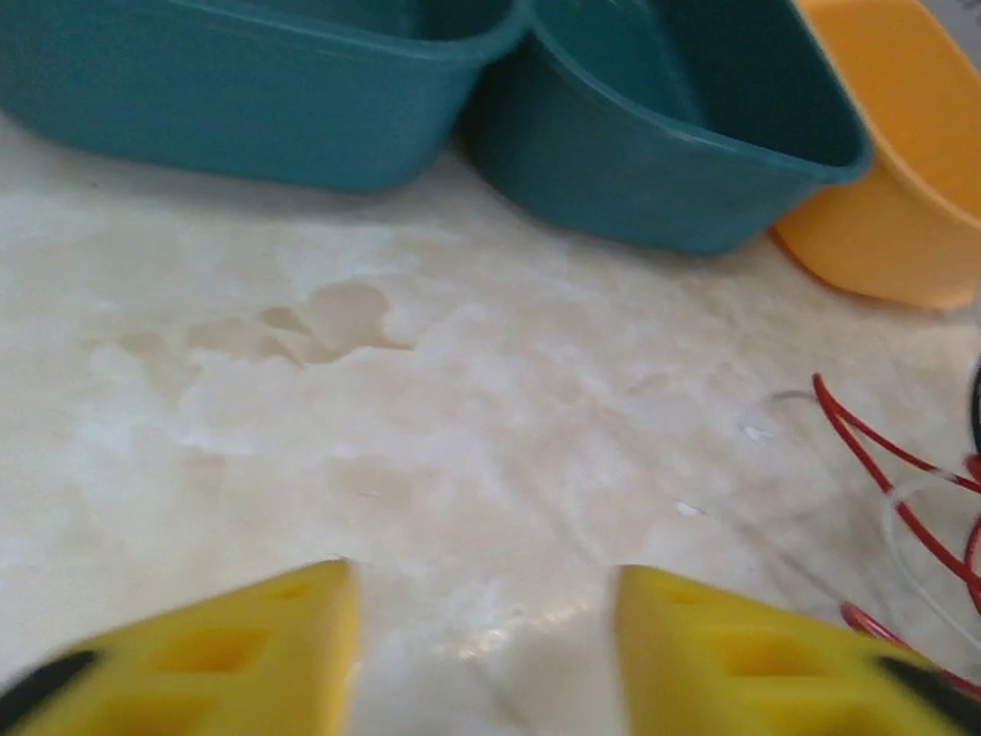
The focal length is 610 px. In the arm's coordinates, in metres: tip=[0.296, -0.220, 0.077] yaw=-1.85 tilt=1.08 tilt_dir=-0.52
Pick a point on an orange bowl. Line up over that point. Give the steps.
Orange bowl: pixel (889, 169)
Spot straight below the gripper: (373, 648)
Error right in the picture ≈ 0.174 m
Error up in the picture ≈ 0.179 m
Picture right, in the arm's axes = (cos(yaw), sin(yaw)) = (cos(-1.85), sin(-1.85)) = (-0.276, -0.961)
Picture up, in the arm's axes = (-sin(yaw), cos(yaw)) = (0.961, -0.276)
Move = error right × picture right + error up × picture up = 0.174 × (-0.276, -0.961) + 0.179 × (0.961, -0.276) = (0.124, -0.217) m
Goal = tip + move = (0.296, -0.220) + (0.124, -0.217) = (0.420, -0.437) m
Distance to move = √(0.124² + (-0.217)²) = 0.250 m
Lined up before the move (within 0.02 m)? 0.250 ≥ 0.02, so no
